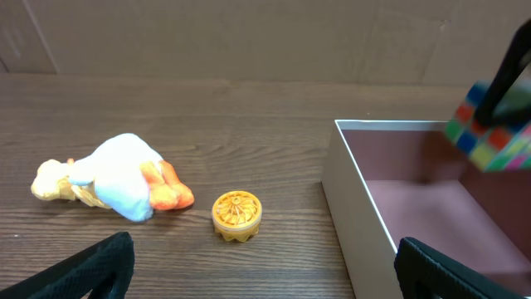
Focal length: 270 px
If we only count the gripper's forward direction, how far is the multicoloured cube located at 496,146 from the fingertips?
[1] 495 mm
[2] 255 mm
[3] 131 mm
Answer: 3
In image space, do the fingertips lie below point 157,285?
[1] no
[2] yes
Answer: 1
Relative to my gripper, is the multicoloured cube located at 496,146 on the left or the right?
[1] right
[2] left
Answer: 1
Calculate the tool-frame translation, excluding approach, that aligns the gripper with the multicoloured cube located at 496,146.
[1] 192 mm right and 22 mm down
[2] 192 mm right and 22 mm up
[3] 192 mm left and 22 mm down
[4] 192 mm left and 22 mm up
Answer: 1
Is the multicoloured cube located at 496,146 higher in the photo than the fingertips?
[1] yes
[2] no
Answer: 1
